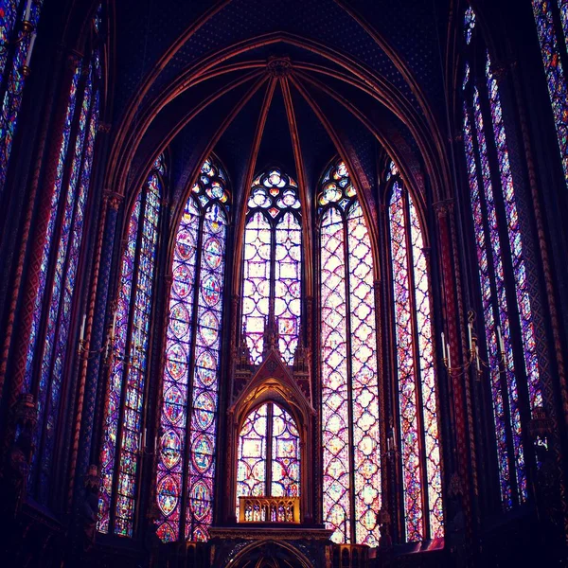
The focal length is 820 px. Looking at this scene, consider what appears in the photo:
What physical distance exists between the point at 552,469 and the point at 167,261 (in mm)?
12351

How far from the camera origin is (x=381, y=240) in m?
21.6

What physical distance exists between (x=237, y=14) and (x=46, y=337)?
963 centimetres

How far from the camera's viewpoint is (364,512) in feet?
62.8

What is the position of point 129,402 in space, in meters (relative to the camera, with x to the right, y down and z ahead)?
(-3.57, 2.74, 18.86)

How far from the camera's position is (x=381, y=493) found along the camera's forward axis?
19031 millimetres

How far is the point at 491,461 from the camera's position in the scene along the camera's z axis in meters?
14.7

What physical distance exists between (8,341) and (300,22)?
11.6 m

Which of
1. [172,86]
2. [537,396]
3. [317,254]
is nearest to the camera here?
[537,396]

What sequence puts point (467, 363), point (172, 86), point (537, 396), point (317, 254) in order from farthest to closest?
point (317, 254), point (172, 86), point (467, 363), point (537, 396)

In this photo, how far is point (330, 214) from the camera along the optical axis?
918 inches

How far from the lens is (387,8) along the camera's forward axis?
60.4 ft

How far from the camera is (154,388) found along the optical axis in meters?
19.5

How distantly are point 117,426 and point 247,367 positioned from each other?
10.4ft

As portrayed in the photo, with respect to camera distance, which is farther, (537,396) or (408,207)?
(408,207)

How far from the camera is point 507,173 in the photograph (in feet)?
47.6

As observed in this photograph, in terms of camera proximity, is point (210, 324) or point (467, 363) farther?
point (210, 324)

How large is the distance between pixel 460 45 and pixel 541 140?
533 centimetres

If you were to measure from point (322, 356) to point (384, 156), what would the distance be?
5711mm

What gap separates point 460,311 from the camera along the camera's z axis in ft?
54.0

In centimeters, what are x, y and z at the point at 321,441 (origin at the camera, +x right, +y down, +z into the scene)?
(92, 389, 2017)

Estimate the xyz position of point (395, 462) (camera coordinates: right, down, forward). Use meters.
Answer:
(2.56, 4.10, 18.80)

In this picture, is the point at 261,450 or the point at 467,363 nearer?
the point at 467,363
